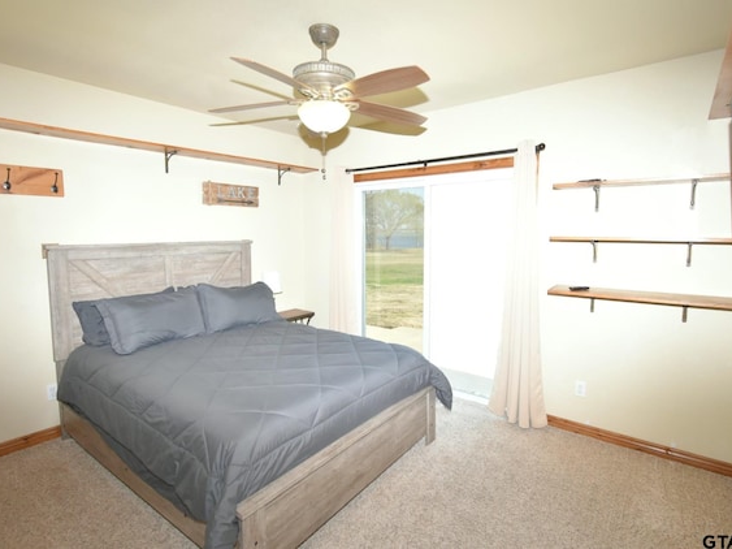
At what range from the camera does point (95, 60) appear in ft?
8.28

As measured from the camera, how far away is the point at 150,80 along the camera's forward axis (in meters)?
2.84

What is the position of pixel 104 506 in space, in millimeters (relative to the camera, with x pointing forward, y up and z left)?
(2193, -1270, 1431)

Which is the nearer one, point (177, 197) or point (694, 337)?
point (694, 337)

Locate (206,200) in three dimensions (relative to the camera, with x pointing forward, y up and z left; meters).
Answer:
(3.70, 0.68, 1.47)

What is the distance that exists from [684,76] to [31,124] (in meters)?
4.08

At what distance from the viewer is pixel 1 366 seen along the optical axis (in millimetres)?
2670

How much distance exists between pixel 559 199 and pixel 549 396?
1.51 meters

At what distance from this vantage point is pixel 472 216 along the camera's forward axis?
3.57 meters

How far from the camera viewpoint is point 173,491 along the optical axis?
1.86 meters

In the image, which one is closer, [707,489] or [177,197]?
[707,489]

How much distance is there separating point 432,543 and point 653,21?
2.84 m

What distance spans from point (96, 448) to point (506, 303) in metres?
2.99

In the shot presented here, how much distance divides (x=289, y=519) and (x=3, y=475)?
79.3 inches

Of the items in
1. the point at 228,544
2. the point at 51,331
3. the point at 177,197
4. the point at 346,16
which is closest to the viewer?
the point at 228,544

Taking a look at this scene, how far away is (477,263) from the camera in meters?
3.59

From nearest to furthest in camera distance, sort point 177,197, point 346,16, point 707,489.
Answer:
point 346,16
point 707,489
point 177,197

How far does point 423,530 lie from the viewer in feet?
6.74

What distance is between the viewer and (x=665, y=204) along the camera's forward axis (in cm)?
266

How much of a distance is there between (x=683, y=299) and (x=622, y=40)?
156cm

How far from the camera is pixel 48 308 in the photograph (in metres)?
2.83

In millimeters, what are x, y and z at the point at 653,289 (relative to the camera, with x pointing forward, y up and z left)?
(2728, -99, -1918)

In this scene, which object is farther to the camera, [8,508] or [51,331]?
[51,331]
